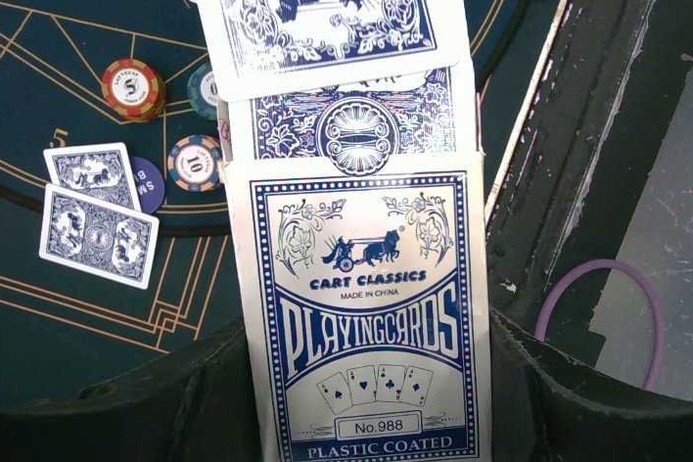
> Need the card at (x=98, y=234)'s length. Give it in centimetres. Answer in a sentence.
I'd say 8.9 centimetres.
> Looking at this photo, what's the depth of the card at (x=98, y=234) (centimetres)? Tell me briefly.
32.8 centimetres from the camera.
